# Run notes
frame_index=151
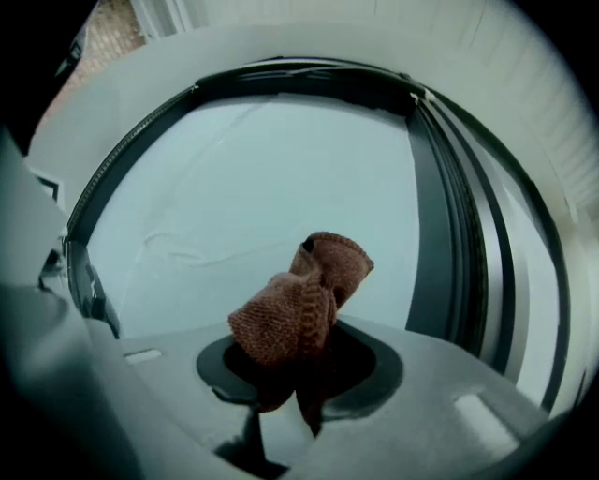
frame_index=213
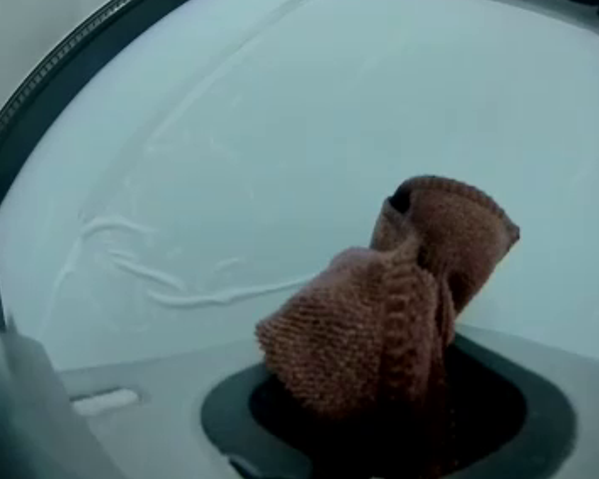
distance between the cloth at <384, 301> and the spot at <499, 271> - 8.2 cm
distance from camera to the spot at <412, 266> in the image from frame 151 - 14.6 cm
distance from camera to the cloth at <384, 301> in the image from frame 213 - 6.6 cm
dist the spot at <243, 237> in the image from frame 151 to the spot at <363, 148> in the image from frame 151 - 26.2 cm
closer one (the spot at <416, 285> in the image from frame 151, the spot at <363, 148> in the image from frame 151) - The spot at <416, 285> in the image from frame 151
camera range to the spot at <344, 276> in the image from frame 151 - 8.1 cm
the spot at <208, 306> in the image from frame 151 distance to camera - 13.3 cm
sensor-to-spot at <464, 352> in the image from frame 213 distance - 6.6 cm
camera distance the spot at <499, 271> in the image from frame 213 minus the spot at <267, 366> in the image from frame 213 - 2.4 cm
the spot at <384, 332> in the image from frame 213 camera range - 6.4 cm
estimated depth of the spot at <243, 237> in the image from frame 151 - 16.4 cm
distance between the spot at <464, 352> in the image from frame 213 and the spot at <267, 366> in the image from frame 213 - 5.9 cm
